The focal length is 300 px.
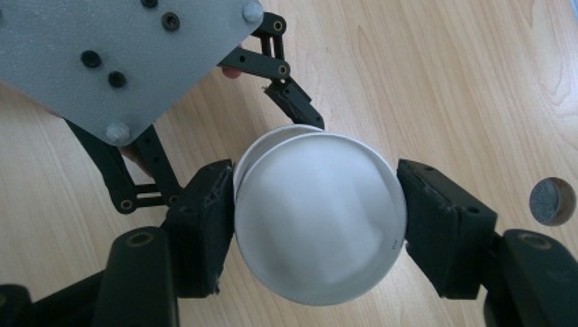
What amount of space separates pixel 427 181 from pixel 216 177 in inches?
2.42

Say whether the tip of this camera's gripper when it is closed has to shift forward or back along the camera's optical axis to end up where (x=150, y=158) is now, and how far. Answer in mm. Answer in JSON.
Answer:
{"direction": "forward", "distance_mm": 30}

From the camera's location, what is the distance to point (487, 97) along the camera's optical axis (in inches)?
11.24

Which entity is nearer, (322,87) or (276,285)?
(276,285)

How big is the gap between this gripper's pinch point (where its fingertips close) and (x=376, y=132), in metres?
0.187

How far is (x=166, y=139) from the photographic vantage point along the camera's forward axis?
0.269 meters

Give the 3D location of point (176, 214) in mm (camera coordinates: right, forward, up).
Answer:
(-26, 70, -12)

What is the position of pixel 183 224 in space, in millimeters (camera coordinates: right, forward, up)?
(-25, 70, -14)

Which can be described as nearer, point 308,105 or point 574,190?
point 308,105

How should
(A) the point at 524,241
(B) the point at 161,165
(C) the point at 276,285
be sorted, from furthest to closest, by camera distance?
(B) the point at 161,165
(C) the point at 276,285
(A) the point at 524,241

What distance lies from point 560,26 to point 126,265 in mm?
406

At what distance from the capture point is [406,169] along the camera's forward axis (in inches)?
3.71

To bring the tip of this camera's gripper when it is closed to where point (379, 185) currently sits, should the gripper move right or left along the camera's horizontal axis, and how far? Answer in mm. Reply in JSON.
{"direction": "right", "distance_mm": 19}

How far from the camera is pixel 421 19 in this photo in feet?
0.919

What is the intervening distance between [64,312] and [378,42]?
0.957 ft

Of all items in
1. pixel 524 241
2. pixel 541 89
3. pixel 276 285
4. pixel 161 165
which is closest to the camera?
pixel 524 241

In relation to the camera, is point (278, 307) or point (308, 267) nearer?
point (308, 267)

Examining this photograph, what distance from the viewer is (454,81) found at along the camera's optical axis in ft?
0.929

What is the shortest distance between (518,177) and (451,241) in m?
0.287

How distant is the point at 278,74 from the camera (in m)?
0.160

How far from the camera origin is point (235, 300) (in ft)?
0.902

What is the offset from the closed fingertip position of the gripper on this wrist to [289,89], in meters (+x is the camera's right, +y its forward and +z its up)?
(-0.008, 0.052, 0.048)

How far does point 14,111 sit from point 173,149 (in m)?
0.142

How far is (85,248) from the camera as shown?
26.6 centimetres

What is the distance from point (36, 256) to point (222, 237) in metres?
0.281

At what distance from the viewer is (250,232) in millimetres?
88

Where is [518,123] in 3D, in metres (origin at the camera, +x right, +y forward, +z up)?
(0.226, 0.288, 0.039)
